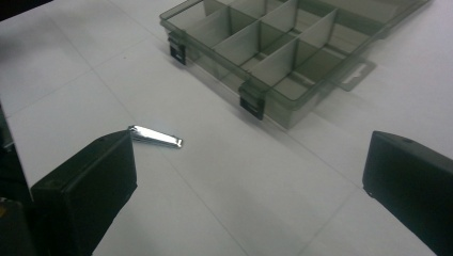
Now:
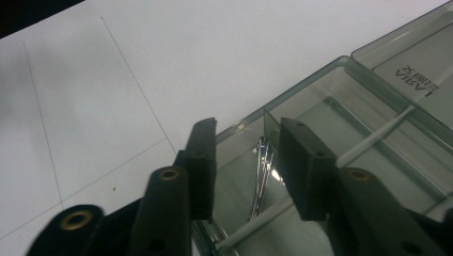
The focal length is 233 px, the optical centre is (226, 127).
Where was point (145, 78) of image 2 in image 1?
[135, 14]
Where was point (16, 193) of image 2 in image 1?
[61, 72]
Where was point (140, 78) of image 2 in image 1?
[132, 15]
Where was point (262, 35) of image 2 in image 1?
out of view
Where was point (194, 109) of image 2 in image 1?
hidden
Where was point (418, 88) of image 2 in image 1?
out of view
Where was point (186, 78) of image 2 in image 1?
[161, 10]
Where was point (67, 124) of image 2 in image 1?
[88, 40]
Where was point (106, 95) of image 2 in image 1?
[111, 25]
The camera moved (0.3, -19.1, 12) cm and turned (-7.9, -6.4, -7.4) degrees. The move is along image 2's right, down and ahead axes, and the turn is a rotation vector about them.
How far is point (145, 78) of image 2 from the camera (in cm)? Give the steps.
In image 1: (135, 14)
Lens distortion: small
Without the rotation = (135, 14) rotated by (7.9, 6.4, 7.4) degrees = (176, -34)
Parallax in y = -34 - 78 = -112 px
Pixels from centre = -34 - 127 = -161 px
Depth = (focal length * move down - pixels from centre * move ahead) / parallax = (233 * (-19.1) - (-161) * 12) / (-112) = (-4450.3 - (-1932)) / (-112) = -2518.3 / (-112) = 22.5 cm
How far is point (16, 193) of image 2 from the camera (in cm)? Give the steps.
In image 1: (61, 72)
Lens distortion: small
Without the rotation = (61, 72) rotated by (7.9, 6.4, 7.4) degrees = (101, 23)
Parallax in y = 23 - 193 = -170 px
Pixels from centre = 23 - 127 = -104 px
Depth = (focal length * move down - pixels from centre * move ahead) / parallax = (233 * (-19.1) - (-104) * 12) / (-170) = (-4450.3 - (-1248)) / (-170) = -3202.3 / (-170) = 18.8 cm
